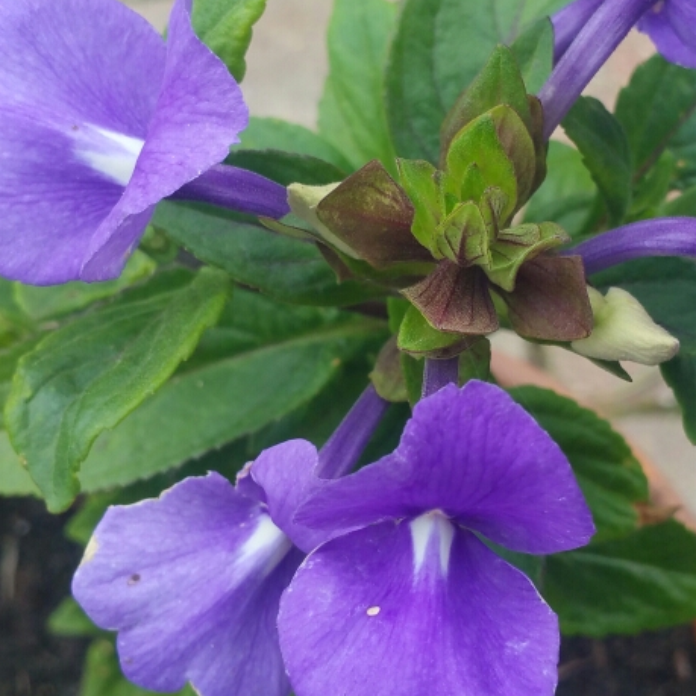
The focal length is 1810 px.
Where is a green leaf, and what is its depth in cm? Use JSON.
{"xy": [232, 387], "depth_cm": 27.8}
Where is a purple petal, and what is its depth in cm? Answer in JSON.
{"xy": [37, 129], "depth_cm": 22.7}
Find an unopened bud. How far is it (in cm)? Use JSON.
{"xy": [623, 331], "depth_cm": 22.6}
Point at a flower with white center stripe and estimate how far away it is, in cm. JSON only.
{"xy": [434, 578], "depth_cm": 22.2}
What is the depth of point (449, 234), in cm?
23.1
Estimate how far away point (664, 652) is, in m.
0.390
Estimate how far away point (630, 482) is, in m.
0.272
